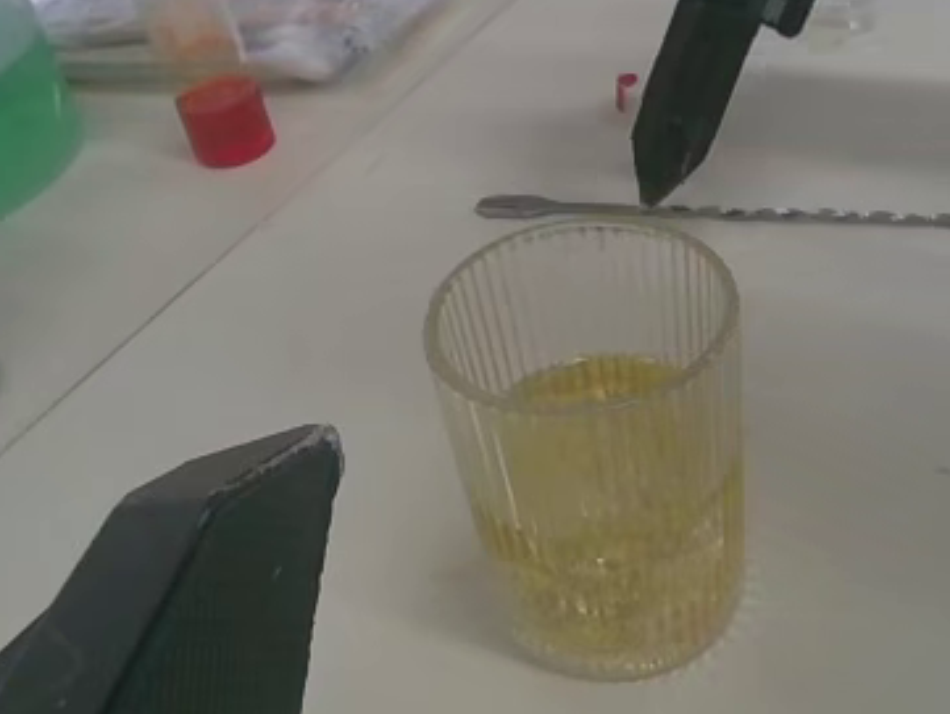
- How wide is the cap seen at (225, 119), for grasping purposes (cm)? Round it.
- Maybe 3 cm.
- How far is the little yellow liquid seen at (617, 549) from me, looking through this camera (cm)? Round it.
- Its depth is about 23 cm.
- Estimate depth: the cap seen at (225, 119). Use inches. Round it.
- About 18 in.
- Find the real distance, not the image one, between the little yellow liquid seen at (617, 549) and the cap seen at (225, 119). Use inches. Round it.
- Estimated: 12 in.
